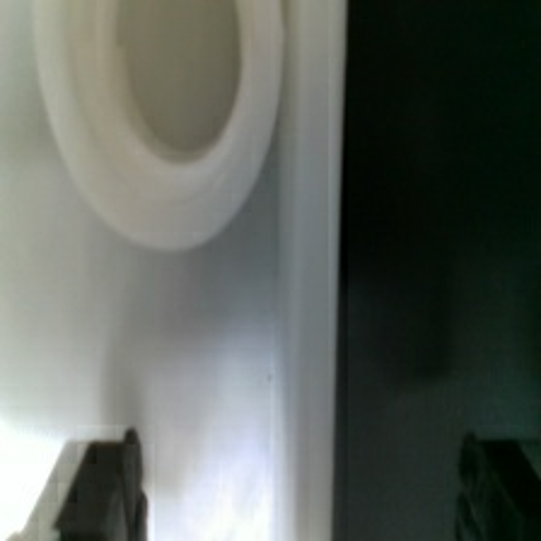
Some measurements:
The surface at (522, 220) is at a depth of 9.5cm.
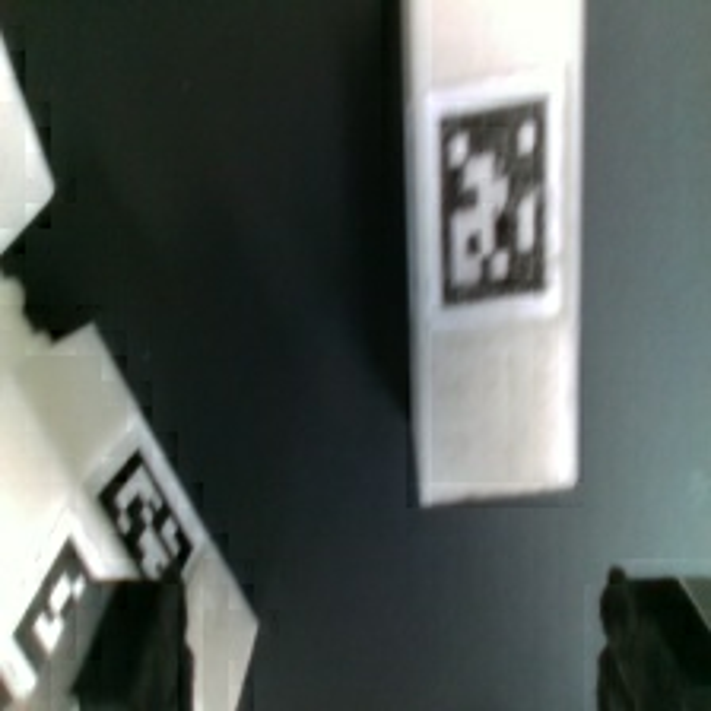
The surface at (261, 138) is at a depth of 12.2cm.
